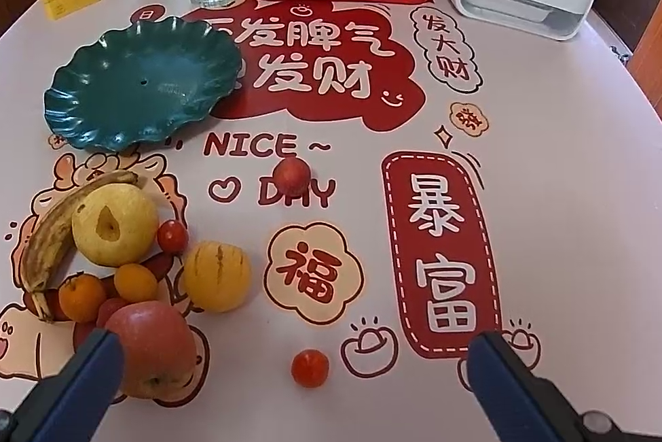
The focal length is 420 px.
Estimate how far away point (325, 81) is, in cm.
47.4
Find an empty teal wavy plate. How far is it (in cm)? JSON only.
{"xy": [144, 81], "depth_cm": 45.9}
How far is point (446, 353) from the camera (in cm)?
30.0
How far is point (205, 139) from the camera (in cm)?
41.7
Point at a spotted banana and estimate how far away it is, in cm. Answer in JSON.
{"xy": [56, 241], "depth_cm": 31.5}
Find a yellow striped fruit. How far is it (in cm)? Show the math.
Position in the image: (217, 275)
Edge pixels: (210, 312), (222, 242)
Apparent size = sqrt((222 - 210)**2 + (312 - 242)**2) = 71 px
Actual size ~ 5.1 cm
Depth = focal length * actual size / apparent size = 420 * 5.1 / 71 = 30.2 cm
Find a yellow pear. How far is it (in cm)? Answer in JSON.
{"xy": [115, 224], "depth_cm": 30.8}
